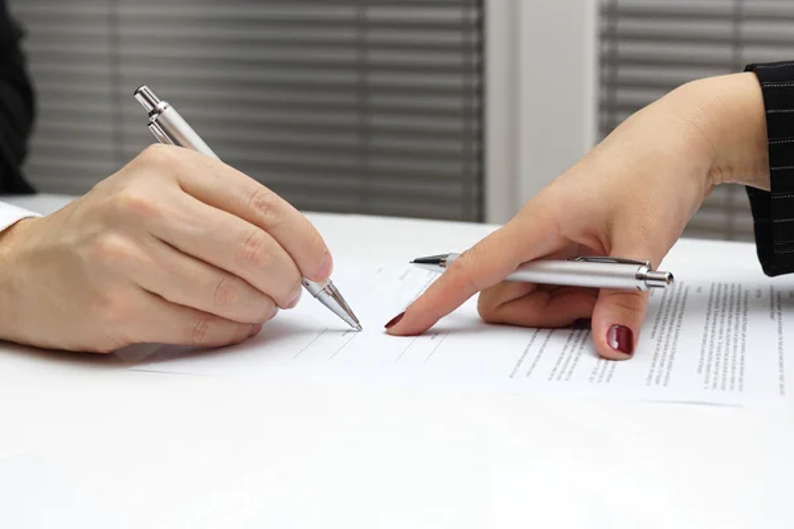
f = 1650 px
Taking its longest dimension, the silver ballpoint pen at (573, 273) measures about 13.2 centimetres.
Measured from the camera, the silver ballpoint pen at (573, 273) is 84.1 centimetres away.
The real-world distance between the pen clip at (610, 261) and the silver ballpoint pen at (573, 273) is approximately 2.0 centimetres.
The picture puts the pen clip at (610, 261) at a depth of 83.7 centimetres.
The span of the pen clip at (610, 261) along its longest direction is 4.1 centimetres.
